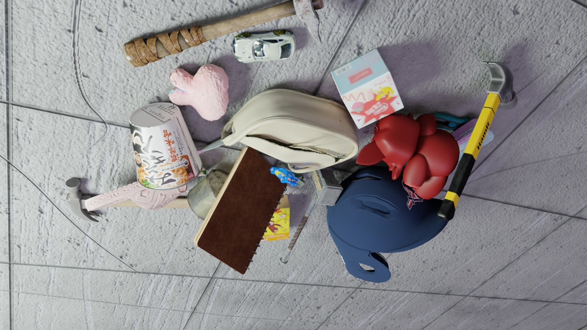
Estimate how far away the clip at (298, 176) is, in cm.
93.5
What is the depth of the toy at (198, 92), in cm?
72.7
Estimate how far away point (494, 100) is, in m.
0.779
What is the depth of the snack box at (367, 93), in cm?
76.5
